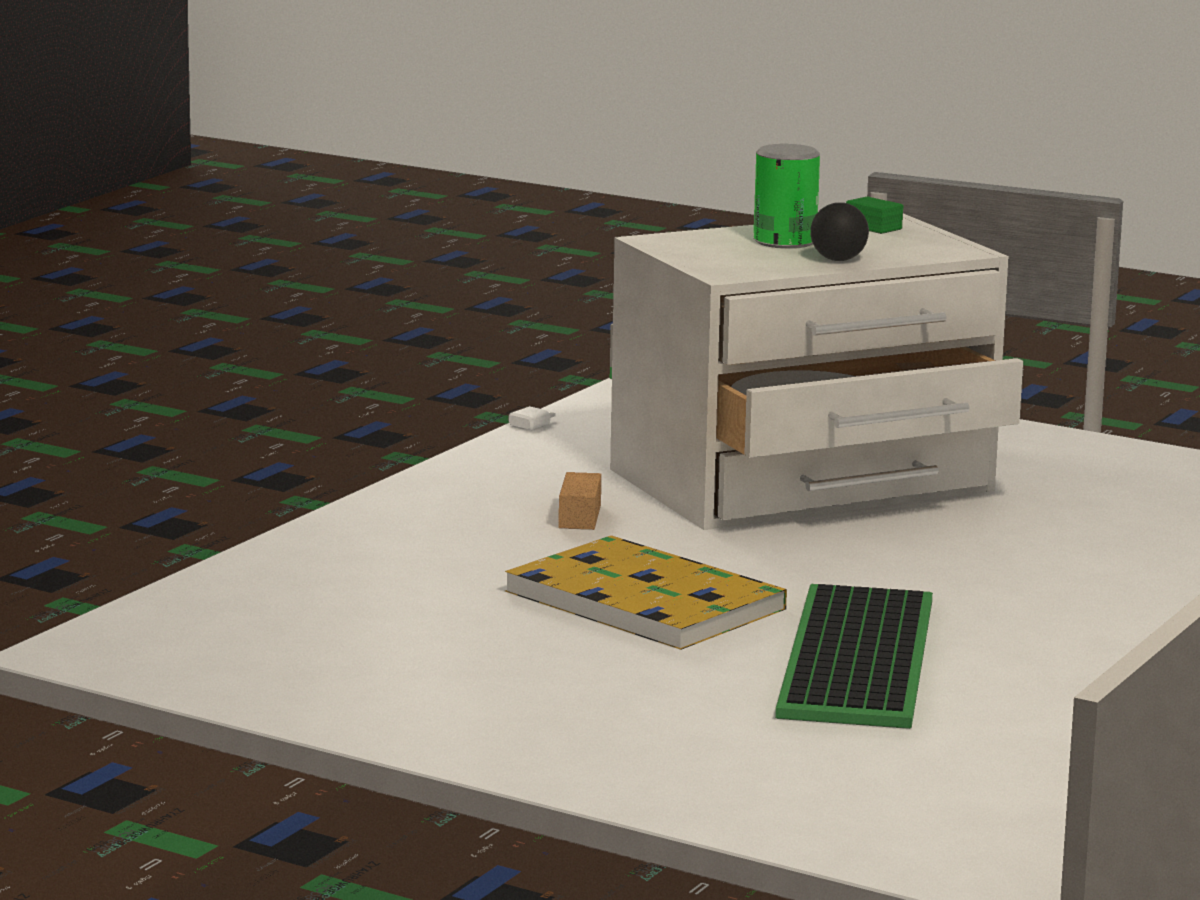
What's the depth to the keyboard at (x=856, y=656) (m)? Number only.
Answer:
3.10
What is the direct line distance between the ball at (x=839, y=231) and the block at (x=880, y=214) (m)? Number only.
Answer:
0.18
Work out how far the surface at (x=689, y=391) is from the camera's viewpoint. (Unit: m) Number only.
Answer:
3.51
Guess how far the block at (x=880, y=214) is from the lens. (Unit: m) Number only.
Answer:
3.68
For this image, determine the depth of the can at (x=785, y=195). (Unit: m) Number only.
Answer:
3.58
